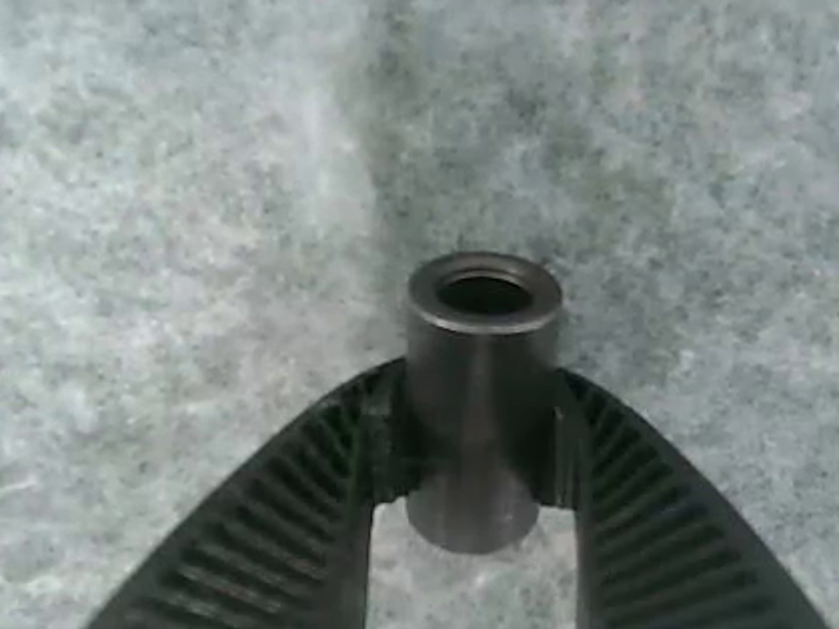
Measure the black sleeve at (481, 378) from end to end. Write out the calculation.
True size ~ 4.0 cm
Edge pixels: (474, 554), (487, 254)
Apparent size = sqrt((487 - 474)**2 + (554 - 254)**2) = 300 px
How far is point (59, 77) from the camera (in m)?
0.122
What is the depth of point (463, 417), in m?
0.110
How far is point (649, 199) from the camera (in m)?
0.124
